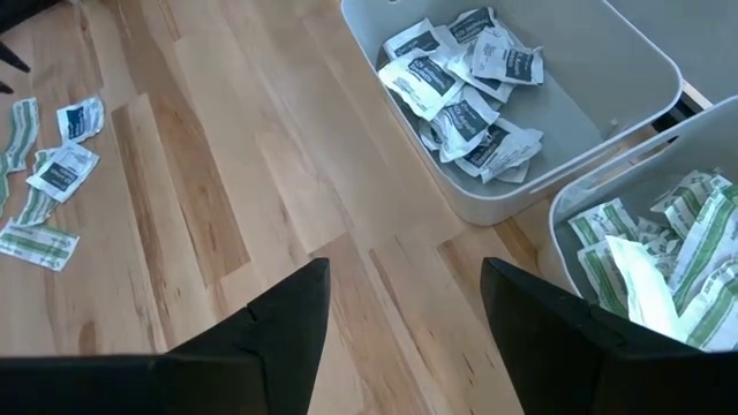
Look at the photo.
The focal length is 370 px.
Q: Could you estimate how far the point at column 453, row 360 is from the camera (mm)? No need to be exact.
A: around 251 mm
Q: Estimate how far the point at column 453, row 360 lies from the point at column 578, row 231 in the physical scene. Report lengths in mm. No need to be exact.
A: around 116 mm
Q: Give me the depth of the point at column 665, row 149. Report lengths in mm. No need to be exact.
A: around 214 mm
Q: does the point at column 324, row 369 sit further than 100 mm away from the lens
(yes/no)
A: yes
